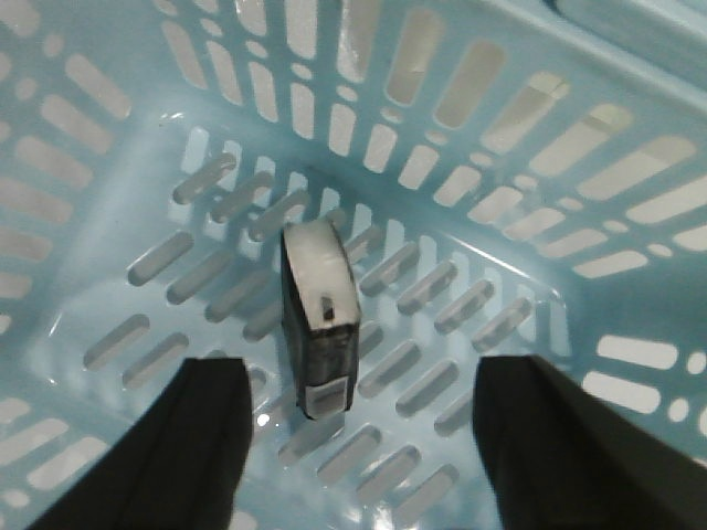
Find the depth of pixel x=211, y=28. Report lengths in inches. Number only.
Answer:
8.1
depth from camera for pixel x=593, y=274
Report lengths in inches. Number only.
Answer:
10.3
What distance separates pixel x=442, y=396 from the camera? Report lengths in inches. Number only.
Answer:
11.1
Pixel x=345, y=405 — depth? Report lengths in inches. Number only.
Answer:
9.6
